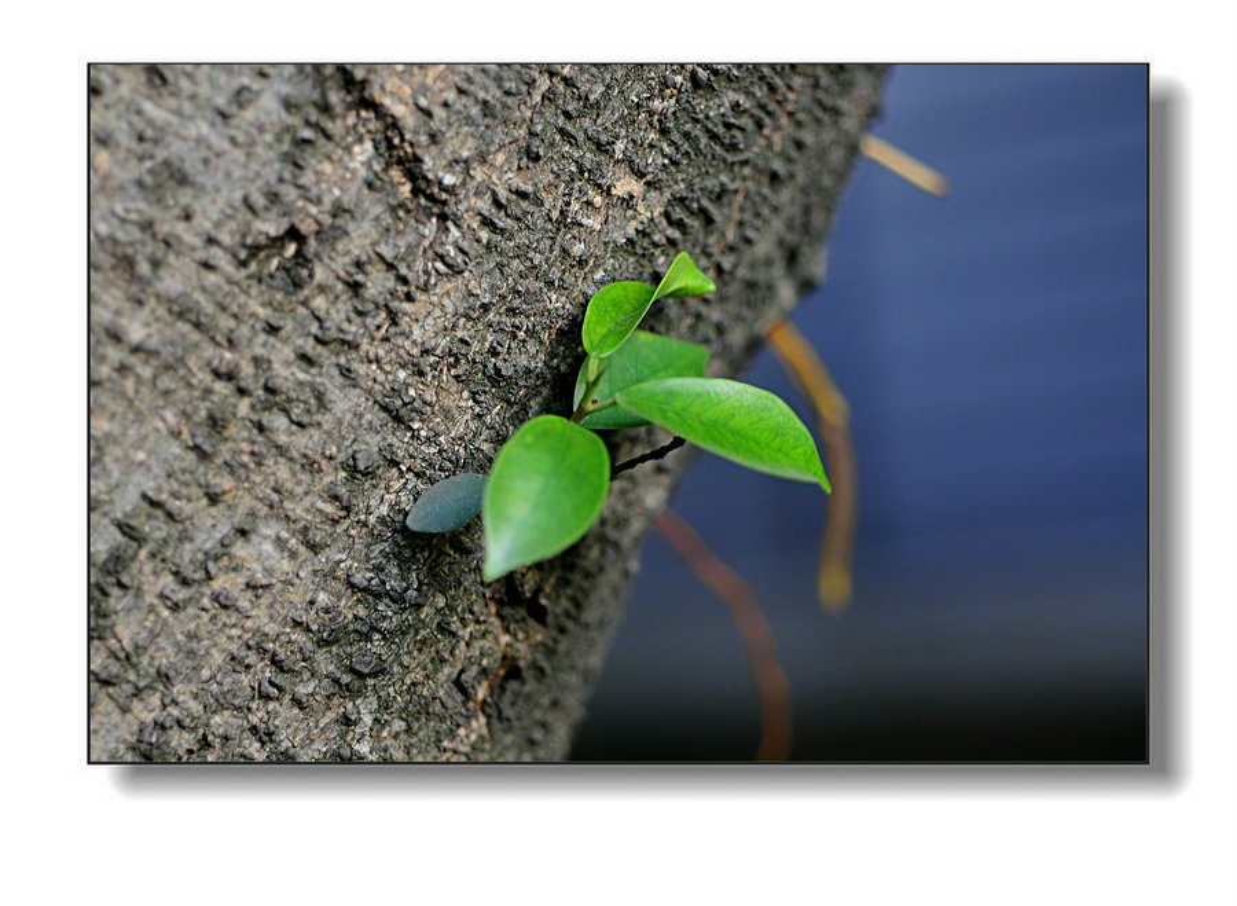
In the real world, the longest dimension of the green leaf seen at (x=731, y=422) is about 43 mm.
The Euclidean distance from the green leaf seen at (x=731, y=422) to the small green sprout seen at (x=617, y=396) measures 24 mm.
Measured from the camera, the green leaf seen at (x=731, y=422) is 234 mm away.
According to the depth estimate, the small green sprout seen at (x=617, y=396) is 236 mm from the camera.
